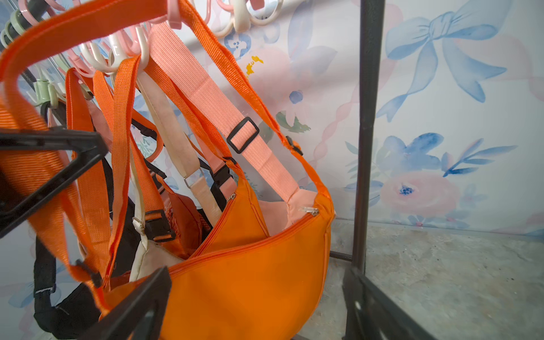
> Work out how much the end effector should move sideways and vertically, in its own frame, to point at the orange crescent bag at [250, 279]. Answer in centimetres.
The gripper should go 1.6 cm to the left and 17.8 cm down.
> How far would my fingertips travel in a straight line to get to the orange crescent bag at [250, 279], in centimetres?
Close to 21.9 cm.
